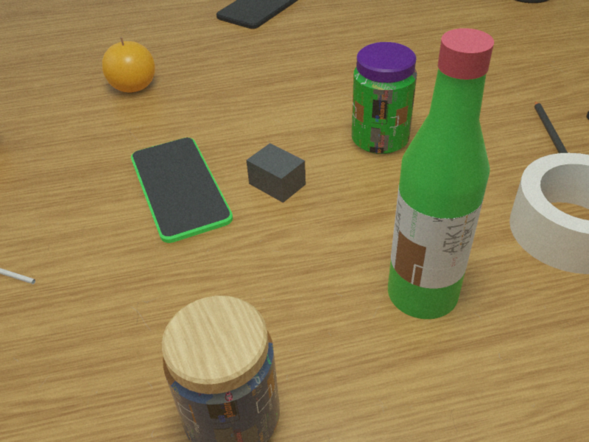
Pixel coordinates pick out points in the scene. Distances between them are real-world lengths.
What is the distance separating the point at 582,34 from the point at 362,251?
51.6 cm

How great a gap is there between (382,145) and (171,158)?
226mm

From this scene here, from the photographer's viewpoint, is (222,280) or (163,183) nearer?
(222,280)

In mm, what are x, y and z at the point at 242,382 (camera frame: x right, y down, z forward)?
(-31, 95, 349)

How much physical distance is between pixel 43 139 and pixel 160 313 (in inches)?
12.24

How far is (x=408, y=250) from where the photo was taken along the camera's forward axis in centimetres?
44.2

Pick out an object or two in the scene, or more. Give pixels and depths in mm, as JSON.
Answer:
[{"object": "jar", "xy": [383, 97], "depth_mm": 588}, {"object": "bottle", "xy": [442, 183], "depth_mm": 388}, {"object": "phone", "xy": [180, 190], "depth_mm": 601}, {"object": "block", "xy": [276, 172], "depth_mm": 579}]

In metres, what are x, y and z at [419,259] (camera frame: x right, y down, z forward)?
(0.093, 0.029, 0.441)

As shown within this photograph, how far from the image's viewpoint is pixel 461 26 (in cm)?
84.8

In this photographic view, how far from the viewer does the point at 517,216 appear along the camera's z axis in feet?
1.765

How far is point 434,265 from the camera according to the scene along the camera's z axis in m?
0.440

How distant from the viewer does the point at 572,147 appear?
0.640 m

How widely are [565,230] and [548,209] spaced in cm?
2.3

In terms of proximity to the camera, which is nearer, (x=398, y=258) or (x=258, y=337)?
(x=258, y=337)

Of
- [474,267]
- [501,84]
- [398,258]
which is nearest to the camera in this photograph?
[398,258]

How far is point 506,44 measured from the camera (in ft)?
2.641

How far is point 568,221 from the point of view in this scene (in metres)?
0.493

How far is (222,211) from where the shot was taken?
0.577m
